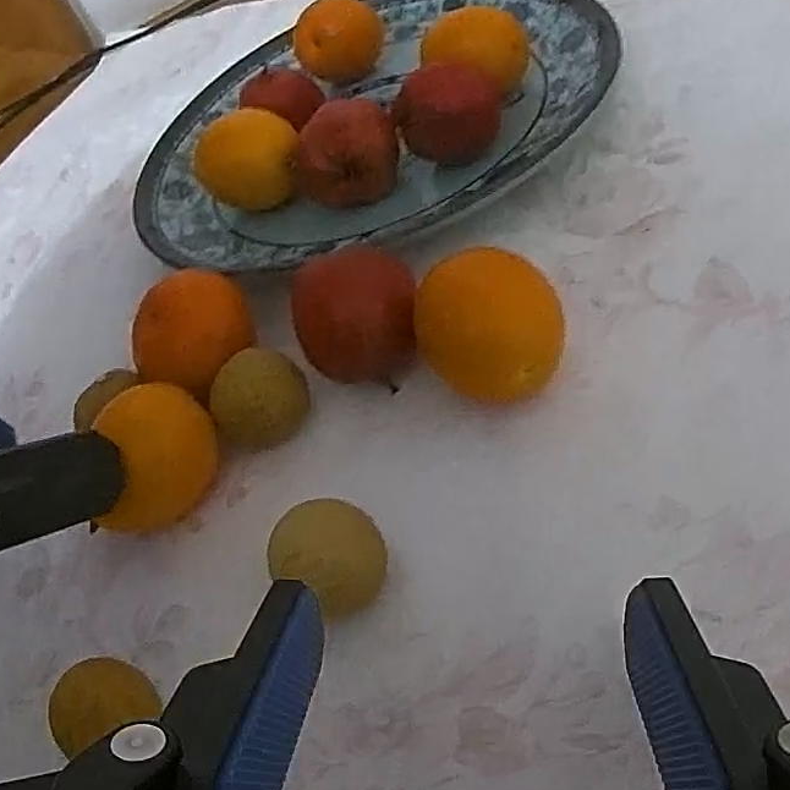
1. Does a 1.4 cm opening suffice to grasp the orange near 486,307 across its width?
no
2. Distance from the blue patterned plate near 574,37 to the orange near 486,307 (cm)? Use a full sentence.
Measured point to point, the orange near 486,307 and the blue patterned plate near 574,37 are 13.8 cm apart.
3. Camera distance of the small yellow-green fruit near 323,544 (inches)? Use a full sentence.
The small yellow-green fruit near 323,544 sits 5.5 in from the camera.
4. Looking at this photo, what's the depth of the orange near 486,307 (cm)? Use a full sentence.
The range from the camera to the orange near 486,307 is 15.4 cm.
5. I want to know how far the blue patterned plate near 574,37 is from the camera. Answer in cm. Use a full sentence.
The distance between the lens and the blue patterned plate near 574,37 is 23.6 cm.
